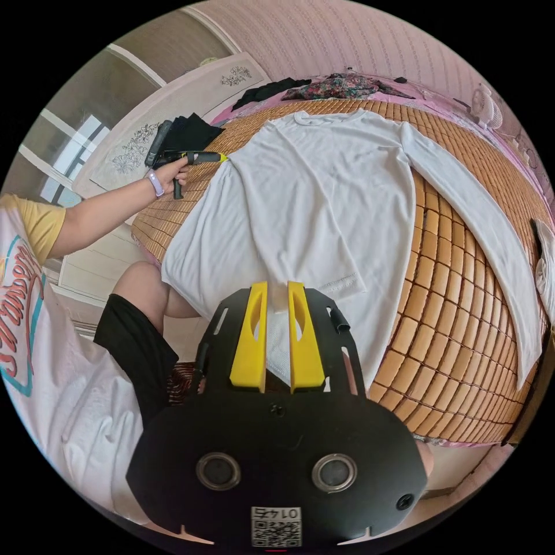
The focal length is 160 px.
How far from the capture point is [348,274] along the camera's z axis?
0.186 meters

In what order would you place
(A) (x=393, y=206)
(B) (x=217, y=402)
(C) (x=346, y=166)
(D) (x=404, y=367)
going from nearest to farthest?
(B) (x=217, y=402), (D) (x=404, y=367), (A) (x=393, y=206), (C) (x=346, y=166)

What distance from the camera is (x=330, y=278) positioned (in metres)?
0.193

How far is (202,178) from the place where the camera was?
1.457 ft

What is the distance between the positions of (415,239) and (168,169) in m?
0.503

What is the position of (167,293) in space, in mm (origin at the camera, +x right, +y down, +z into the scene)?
(-336, 37, 441)

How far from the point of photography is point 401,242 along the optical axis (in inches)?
6.62

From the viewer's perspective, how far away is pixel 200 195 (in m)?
0.404

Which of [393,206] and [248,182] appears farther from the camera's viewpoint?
[248,182]

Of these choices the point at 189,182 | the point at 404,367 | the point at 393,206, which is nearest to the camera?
the point at 404,367

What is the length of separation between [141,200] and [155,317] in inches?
11.80

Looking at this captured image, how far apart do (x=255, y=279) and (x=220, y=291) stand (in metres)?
0.067

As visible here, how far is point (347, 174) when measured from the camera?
9.22 inches

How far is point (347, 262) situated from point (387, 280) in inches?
2.15

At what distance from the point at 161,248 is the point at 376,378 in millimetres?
566

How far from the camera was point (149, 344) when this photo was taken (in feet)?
0.941

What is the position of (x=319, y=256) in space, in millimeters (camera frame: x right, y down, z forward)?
(59, -34, 208)

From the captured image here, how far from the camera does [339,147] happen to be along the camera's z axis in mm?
265

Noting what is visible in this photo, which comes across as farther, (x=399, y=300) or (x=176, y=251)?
(x=176, y=251)

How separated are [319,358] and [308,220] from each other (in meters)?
0.212

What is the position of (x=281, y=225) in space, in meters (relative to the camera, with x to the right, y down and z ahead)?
(0.010, -0.090, 0.248)

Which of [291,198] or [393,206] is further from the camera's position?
[291,198]

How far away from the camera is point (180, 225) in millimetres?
401
